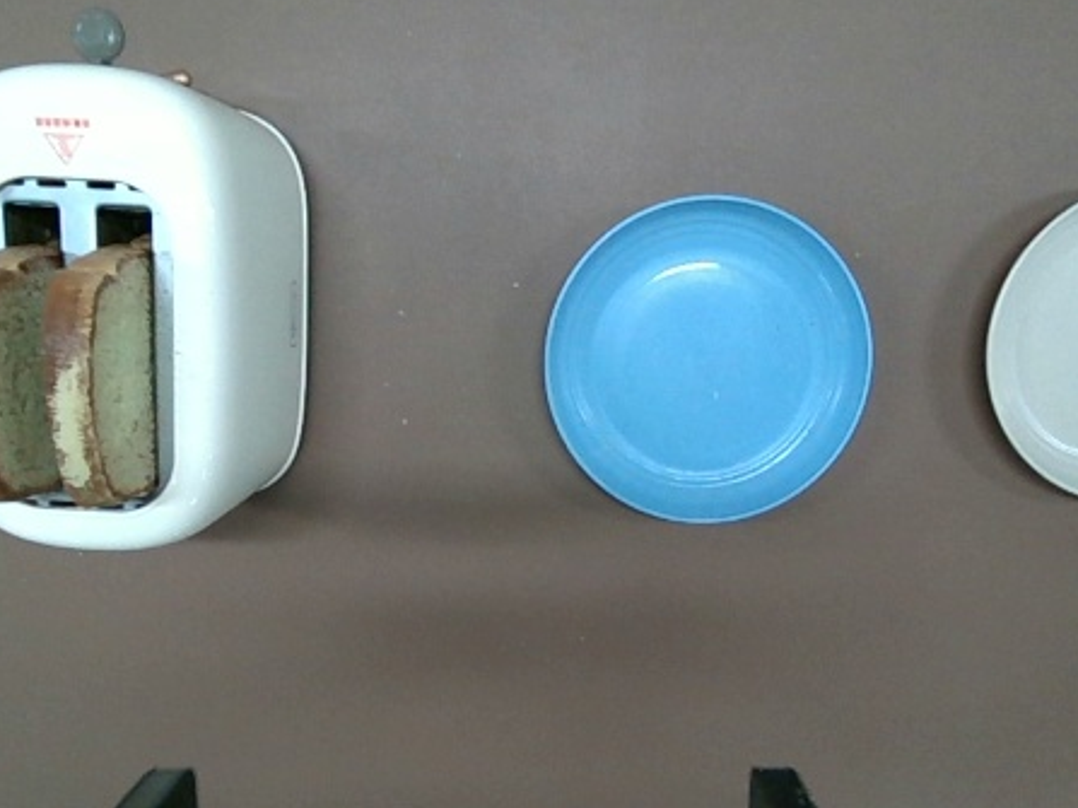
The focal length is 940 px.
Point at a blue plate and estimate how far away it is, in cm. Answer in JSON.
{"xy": [707, 350], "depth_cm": 58.1}
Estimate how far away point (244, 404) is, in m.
0.464
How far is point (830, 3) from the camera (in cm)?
55.2
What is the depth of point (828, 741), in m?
0.631
